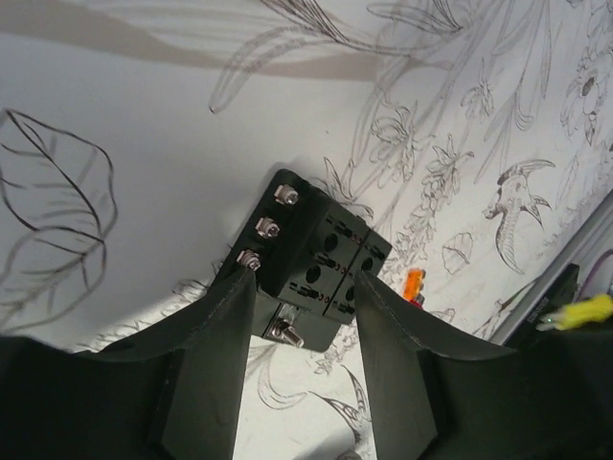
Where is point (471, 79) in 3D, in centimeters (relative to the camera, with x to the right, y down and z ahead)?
(9.7, -9.0, 21.9)

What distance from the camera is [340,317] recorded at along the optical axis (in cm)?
18.0

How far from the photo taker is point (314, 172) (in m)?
0.17

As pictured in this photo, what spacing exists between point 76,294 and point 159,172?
0.05m

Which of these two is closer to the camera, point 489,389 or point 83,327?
point 489,389

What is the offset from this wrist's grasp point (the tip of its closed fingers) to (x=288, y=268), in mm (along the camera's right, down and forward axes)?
(-1, -3, 2)

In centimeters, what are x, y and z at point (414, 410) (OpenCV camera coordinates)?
(1.9, 3.2, 6.7)

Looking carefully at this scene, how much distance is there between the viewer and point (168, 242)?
0.14 metres

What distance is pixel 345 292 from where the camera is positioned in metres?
0.17

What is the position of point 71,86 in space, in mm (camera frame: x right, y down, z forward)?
(-65, -40, 102)

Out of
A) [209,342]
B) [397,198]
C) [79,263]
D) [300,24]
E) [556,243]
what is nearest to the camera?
[209,342]

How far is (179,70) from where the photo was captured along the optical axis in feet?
0.39

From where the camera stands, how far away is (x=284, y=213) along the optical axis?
15.6 cm

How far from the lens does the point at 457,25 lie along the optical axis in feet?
0.64

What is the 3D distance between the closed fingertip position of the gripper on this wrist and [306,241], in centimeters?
1.5

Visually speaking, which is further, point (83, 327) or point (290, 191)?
point (290, 191)

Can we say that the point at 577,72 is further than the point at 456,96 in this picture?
Yes

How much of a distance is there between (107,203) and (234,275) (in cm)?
4.7

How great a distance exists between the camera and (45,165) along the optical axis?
10.5cm

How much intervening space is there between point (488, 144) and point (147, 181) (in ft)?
0.74

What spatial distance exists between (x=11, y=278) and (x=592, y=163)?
0.51 meters

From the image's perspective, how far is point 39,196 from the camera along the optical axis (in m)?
0.11

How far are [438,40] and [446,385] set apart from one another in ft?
0.62

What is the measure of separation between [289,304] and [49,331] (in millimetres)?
85

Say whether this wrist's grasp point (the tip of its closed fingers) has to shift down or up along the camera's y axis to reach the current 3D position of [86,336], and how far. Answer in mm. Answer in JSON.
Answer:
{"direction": "down", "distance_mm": 18}

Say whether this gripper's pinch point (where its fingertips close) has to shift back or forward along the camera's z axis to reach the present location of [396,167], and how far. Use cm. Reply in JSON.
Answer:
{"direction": "forward", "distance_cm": 5.1}

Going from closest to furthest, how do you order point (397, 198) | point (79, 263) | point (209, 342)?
1. point (209, 342)
2. point (79, 263)
3. point (397, 198)
